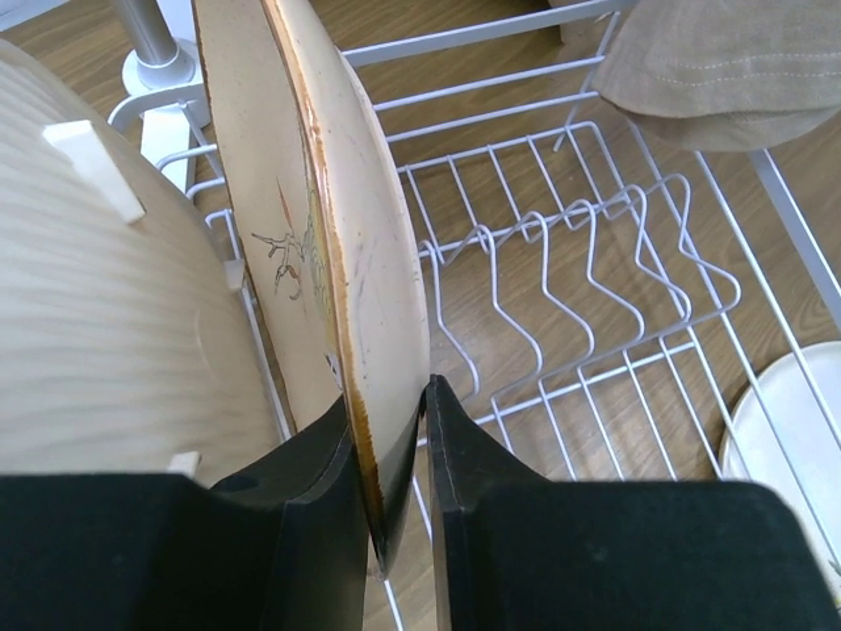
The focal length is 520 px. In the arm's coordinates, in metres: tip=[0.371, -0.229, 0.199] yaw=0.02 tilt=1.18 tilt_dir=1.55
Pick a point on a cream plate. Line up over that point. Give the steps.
Cream plate: at (812, 450)
Going straight down, the gripper lands at: (401, 386)
Offset right in the image ≈ 0.284 m
Offset up in the image ≈ -0.008 m
Image right, in the arm's axes = (cos(yaw), sin(yaw)) = (cos(0.02), sin(0.02)) = (1.000, 0.020)
Image up, in the arm's axes = (-sin(yaw), cos(yaw)) = (-0.020, 1.000)
Move = offset right × image right + offset up × image up = 0.284 × (1.000, 0.020) + (-0.008) × (-0.020, 1.000) = (0.284, -0.002) m
Goal = tip + move = (0.371, -0.229) + (0.284, -0.002) = (0.655, -0.231) m
Length of the move = √(0.284² + (-0.002)²) = 0.284 m
Lined up already (within 0.02 m)? 0.284 ≥ 0.02, so no
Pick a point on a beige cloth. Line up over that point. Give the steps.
Beige cloth: at (716, 75)
Going straight down, the gripper lands at: (401, 386)
Offset right in the image ≈ 0.116 m
Offset up in the image ≈ 0.119 m
Image right, in the arm's axes = (cos(yaw), sin(yaw)) = (cos(0.02), sin(0.02)) = (1.000, 0.020)
Image up, in the arm's axes = (-sin(yaw), cos(yaw)) = (-0.020, 1.000)
Move = offset right × image right + offset up × image up = 0.116 × (1.000, 0.020) + 0.119 × (-0.020, 1.000) = (0.114, 0.121) m
Goal = tip + move = (0.371, -0.229) + (0.114, 0.121) = (0.485, -0.108) m
Length of the move = √(0.114² + 0.121²) = 0.166 m
Lined up already (within 0.02 m)? 0.166 ≥ 0.02, so no
